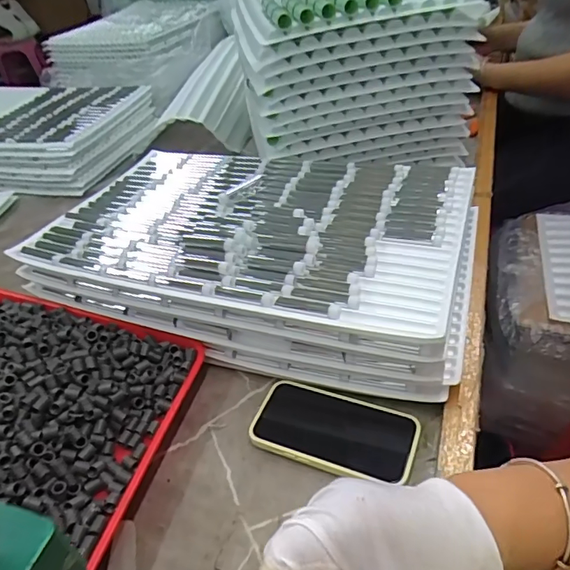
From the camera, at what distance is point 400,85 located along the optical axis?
0.688 metres

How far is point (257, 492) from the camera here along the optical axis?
42.4 centimetres

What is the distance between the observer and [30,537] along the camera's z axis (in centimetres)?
15.1

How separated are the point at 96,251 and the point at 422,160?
0.518 metres

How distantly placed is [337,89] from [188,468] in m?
0.528

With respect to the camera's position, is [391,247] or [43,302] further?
[43,302]

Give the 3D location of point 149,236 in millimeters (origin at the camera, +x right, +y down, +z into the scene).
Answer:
(-161, -57, 565)

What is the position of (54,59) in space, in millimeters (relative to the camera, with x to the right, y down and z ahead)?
(-586, -573, 1214)

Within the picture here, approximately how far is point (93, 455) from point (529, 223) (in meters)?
0.956

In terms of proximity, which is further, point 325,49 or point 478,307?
point 325,49

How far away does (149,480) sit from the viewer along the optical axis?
442mm

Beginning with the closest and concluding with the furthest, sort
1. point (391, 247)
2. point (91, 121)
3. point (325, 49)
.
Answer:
point (391, 247) < point (325, 49) < point (91, 121)

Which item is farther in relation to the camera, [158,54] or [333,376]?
[158,54]

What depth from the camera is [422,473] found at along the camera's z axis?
16.34 inches

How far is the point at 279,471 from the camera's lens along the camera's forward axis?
436mm

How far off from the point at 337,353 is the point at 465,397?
0.125 metres

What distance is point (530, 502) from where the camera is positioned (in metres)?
0.263

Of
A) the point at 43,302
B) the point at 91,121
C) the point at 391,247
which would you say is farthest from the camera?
the point at 91,121

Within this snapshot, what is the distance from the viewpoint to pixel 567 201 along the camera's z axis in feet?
3.511

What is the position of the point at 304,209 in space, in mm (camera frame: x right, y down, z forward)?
(24, -91, 577)

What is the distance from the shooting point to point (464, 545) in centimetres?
22.6

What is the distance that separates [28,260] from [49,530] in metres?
0.461

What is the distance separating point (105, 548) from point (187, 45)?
45.43 inches
